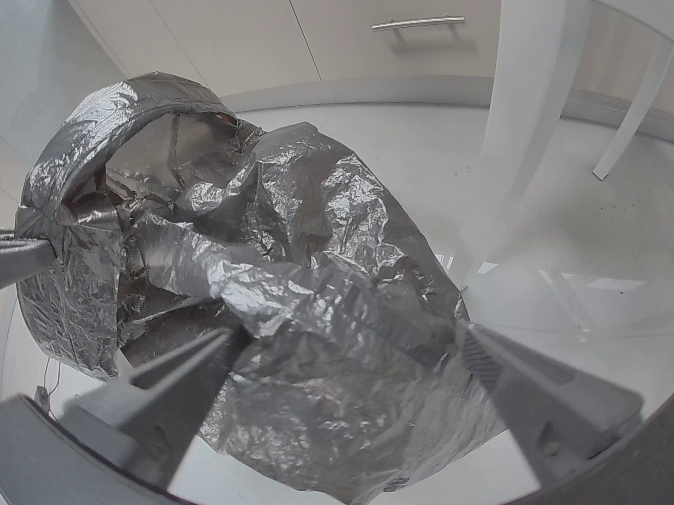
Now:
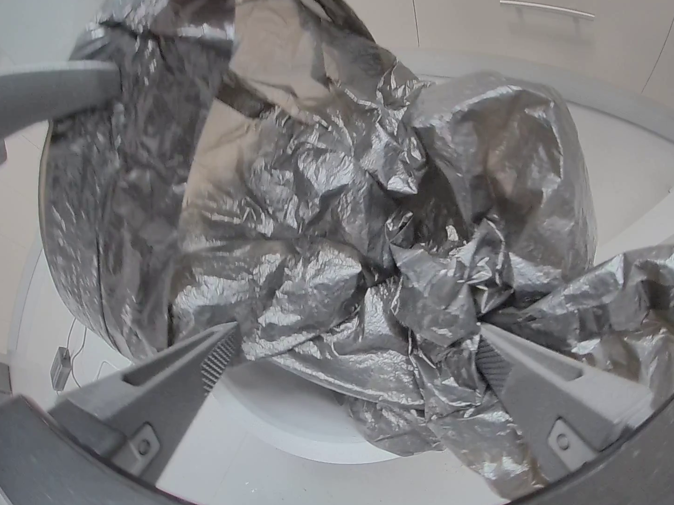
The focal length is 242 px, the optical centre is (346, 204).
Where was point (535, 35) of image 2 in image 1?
[417, 50]
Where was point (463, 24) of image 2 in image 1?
[351, 53]
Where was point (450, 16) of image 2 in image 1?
[338, 48]
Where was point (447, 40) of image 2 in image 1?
[341, 70]
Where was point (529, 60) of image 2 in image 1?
[419, 75]
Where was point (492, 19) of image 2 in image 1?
[374, 44]
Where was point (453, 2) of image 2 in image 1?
[337, 35]
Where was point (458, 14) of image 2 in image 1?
[344, 45]
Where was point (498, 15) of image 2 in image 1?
[378, 39]
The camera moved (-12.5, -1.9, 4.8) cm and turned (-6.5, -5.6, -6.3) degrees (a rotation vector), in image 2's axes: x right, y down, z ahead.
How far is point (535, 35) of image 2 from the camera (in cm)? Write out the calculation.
Same point in image 1: (417, 50)
Lens distortion: too large to triangulate
Depth ≈ 29.4 cm
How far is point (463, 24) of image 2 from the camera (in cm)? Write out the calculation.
Same point in image 1: (351, 53)
Lens distortion: too large to triangulate
Depth ≈ 34.9 cm
